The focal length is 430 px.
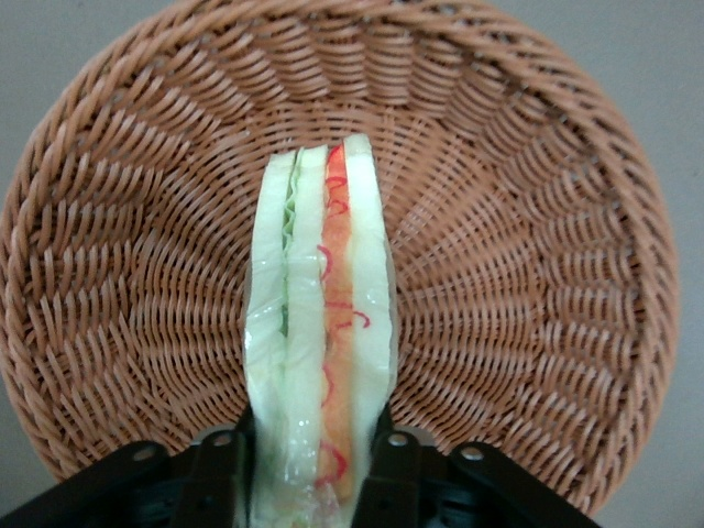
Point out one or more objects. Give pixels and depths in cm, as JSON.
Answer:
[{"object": "basket", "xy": [528, 221], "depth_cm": 21.5}, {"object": "sandwich", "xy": [321, 330], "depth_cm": 13.4}]

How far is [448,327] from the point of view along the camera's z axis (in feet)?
0.732

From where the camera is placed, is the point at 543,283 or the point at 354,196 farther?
the point at 543,283

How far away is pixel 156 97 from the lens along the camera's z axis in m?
0.177

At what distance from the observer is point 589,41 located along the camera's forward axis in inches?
8.24

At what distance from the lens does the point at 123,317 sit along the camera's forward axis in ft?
0.739

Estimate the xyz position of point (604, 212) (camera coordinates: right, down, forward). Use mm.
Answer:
(105, -24, 178)

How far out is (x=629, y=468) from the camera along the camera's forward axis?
0.189 m

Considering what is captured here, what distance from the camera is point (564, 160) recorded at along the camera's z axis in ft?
0.582

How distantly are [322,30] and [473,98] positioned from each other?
0.221 feet

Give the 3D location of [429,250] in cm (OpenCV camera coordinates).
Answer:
(3.7, -1.0, 21.3)

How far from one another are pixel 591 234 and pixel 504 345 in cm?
7.1

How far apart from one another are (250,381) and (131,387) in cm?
13.4

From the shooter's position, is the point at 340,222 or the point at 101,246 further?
the point at 101,246

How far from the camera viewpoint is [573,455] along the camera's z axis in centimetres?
20.3

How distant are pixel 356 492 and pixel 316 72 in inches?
6.48

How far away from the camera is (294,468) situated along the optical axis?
124 mm

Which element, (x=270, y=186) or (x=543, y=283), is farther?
(x=543, y=283)
